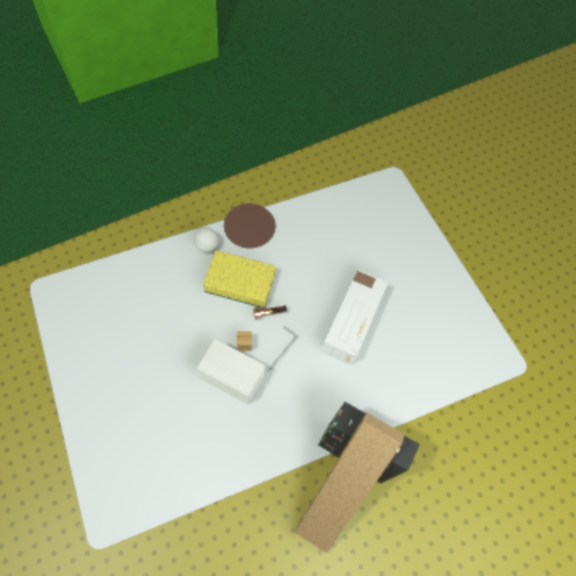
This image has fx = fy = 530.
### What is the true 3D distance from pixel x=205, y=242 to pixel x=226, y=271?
~0.058 meters

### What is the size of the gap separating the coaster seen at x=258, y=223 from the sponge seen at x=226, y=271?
~0.031 meters

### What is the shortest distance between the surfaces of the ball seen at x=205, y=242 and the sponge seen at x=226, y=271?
~0.009 meters

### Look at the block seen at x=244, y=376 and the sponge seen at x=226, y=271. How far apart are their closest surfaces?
~0.084 meters

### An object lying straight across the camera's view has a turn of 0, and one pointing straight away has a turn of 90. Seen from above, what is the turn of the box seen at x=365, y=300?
~65°

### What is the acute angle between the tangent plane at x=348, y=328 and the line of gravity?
~90°

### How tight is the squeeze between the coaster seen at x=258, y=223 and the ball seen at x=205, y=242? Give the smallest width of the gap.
~0.020 meters

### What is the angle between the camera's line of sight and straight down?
~27°

